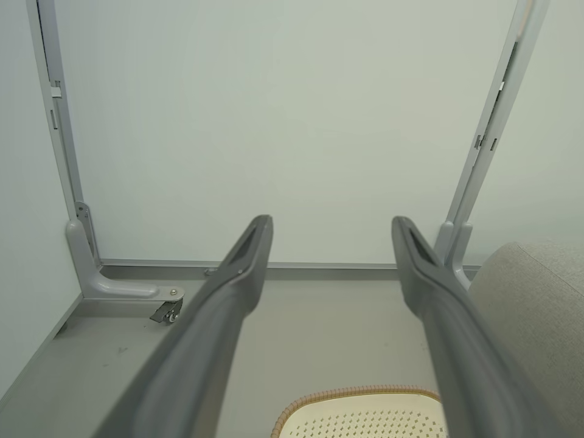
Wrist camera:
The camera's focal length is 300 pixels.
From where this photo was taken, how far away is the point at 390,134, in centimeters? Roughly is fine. Its depth is about 70 centimeters.
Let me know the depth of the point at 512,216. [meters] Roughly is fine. 0.84 meters.
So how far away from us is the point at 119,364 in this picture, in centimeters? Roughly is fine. The point at 119,364 sits about 63 centimeters away.
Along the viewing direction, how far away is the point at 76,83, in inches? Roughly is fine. Depth: 24 inches.
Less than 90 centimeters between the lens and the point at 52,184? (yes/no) Yes.
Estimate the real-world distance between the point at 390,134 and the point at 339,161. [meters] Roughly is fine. Best guess: 0.14 meters.
